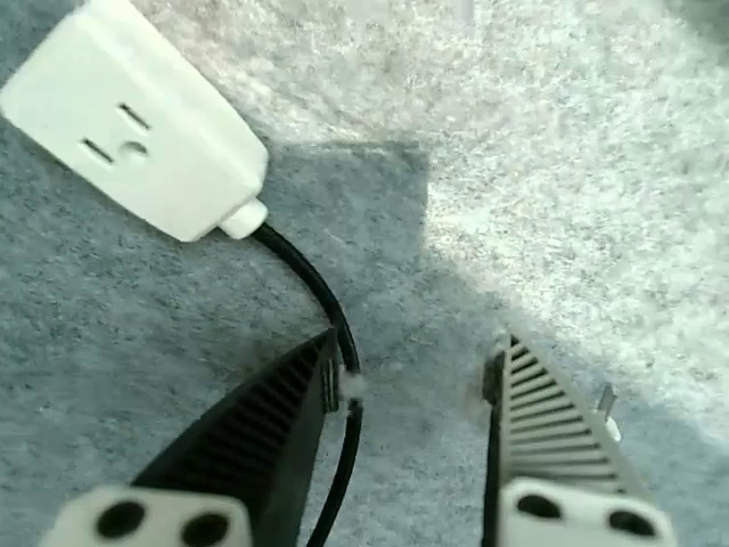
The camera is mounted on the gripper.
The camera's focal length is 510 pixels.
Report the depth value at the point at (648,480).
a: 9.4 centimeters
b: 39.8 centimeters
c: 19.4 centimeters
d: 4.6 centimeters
c
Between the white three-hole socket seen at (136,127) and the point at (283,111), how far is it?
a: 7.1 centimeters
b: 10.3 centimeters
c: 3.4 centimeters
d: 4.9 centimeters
c
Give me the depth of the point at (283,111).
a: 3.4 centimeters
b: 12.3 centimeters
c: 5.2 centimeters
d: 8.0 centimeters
b
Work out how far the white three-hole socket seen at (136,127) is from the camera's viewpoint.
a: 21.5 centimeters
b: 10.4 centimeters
b
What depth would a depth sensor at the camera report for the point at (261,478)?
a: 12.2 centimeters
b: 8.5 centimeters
b
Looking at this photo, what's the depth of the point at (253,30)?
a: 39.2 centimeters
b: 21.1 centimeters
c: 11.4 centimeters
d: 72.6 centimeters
c
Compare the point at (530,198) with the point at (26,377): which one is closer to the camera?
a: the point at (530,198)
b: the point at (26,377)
a
